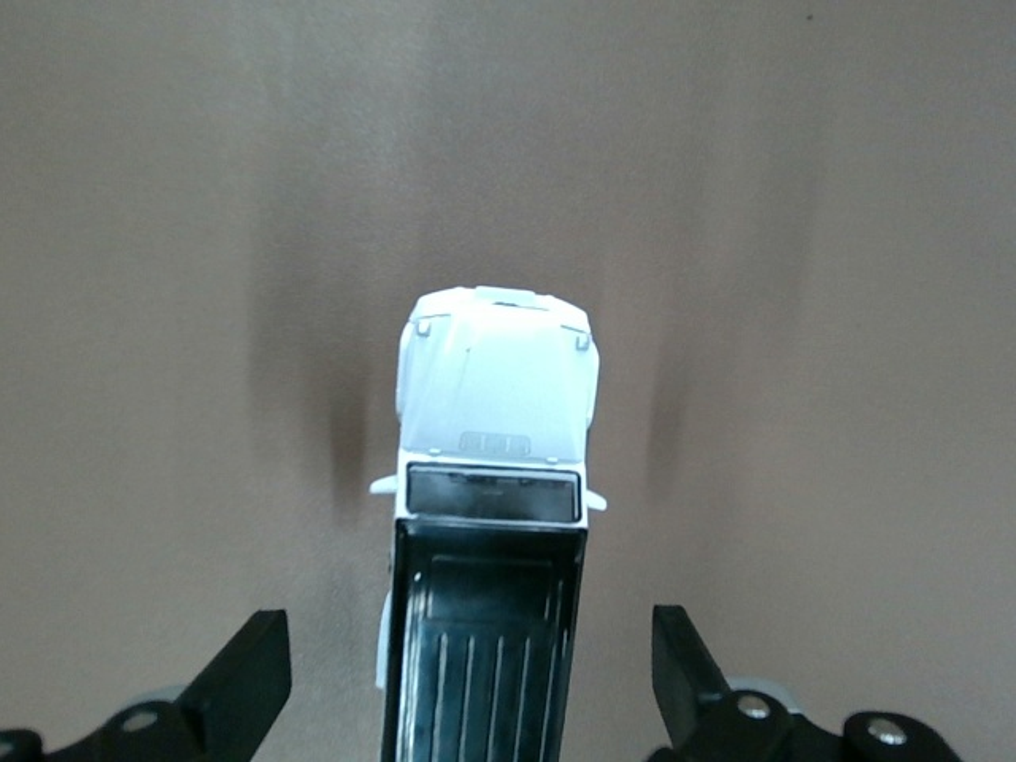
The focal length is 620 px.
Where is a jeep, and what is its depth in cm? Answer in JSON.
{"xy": [489, 556], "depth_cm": 12.7}
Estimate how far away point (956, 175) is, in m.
0.184
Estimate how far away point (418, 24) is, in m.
0.164
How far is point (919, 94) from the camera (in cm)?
17.9
